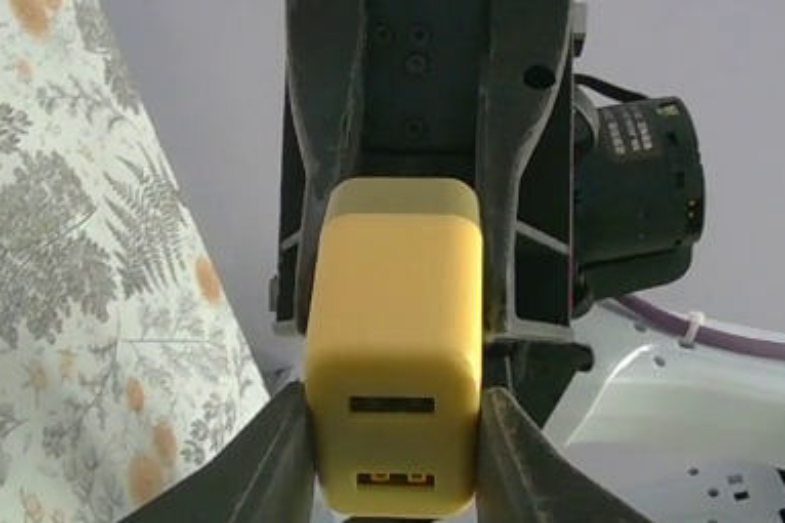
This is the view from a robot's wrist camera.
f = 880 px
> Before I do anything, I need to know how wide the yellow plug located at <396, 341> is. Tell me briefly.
Measured across, the yellow plug located at <396, 341> comes to 2.5 cm.
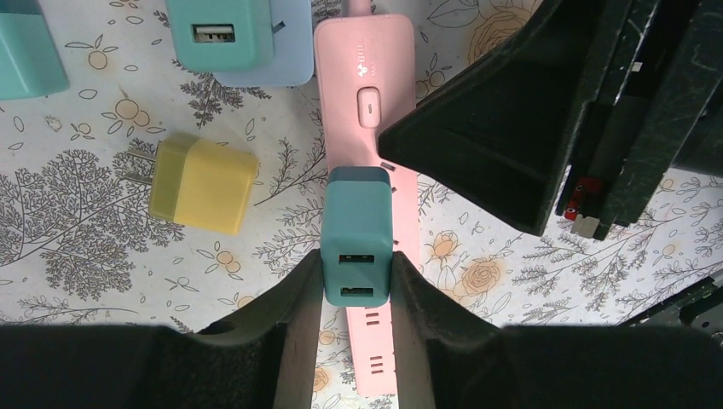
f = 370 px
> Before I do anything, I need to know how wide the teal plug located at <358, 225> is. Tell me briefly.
Measured across, the teal plug located at <358, 225> comes to 2.5 cm.
